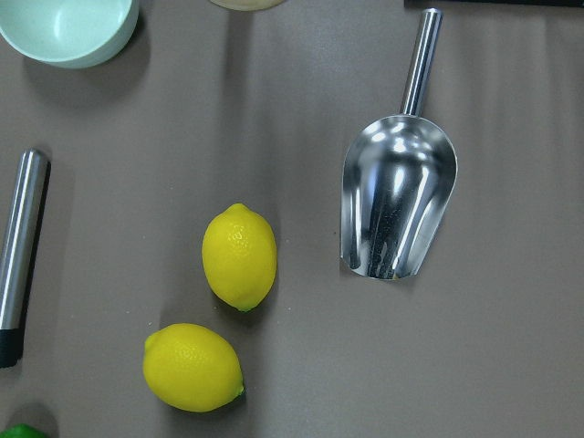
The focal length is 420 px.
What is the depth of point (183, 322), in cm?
40.3
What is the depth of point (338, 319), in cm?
39.5
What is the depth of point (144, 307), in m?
0.41
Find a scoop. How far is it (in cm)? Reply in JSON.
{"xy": [397, 205], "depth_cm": 37.3}
